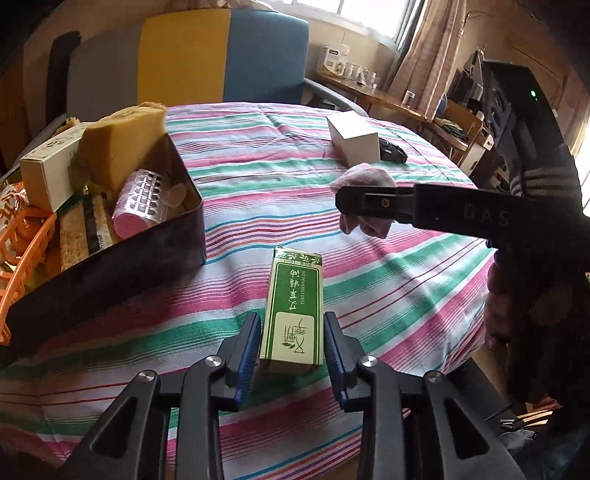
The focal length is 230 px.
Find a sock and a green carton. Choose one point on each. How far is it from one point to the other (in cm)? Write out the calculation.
Sock: at (364, 177), depth ≈ 13.6 cm
Green carton: at (293, 295), depth ≈ 11.7 cm
Gap across the image ≈ 8.6 cm
Depth gap = 13.6 − 11.7 = 1.9 cm
Total distance = √(gap across the image² + depth gap²) = √(8.6² + 1.9²) = 8.8 cm
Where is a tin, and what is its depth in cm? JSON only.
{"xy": [111, 273], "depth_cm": 9.7}
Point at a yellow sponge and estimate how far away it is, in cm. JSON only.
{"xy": [122, 148], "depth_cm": 12.2}
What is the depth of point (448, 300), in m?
0.178
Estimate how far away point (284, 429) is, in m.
0.100
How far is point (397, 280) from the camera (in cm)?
18.1
